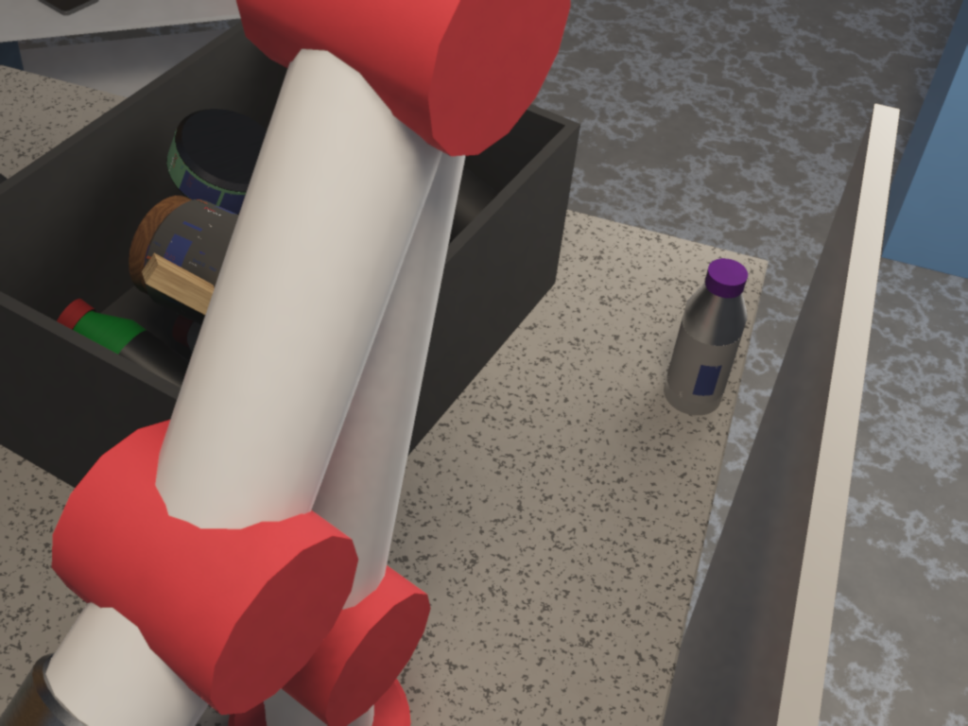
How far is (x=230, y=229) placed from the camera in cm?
90.5

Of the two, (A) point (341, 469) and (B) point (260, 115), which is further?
(B) point (260, 115)

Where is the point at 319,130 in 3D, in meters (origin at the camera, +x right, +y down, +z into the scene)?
(-0.059, -0.083, 0.450)

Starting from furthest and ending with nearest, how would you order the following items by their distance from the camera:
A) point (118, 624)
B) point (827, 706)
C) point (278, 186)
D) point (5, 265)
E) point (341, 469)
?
point (827, 706), point (5, 265), point (341, 469), point (118, 624), point (278, 186)

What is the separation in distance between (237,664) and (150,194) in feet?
2.058

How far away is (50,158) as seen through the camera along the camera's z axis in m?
0.909

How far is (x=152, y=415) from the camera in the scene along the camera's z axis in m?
0.788

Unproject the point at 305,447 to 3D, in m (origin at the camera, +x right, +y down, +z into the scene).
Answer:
(-0.069, 0.033, 0.485)

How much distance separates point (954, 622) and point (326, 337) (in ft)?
5.333

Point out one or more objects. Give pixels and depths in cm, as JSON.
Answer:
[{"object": "block", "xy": [178, 283], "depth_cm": 85.7}]

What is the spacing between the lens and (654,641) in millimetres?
866

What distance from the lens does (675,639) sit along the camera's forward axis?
0.868 m

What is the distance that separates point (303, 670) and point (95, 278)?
489 millimetres

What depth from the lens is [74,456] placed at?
885mm

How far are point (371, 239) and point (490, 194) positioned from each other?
22.32 inches

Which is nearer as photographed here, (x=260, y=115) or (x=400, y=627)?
(x=400, y=627)

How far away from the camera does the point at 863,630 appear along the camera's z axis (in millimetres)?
1836

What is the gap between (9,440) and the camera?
927 millimetres
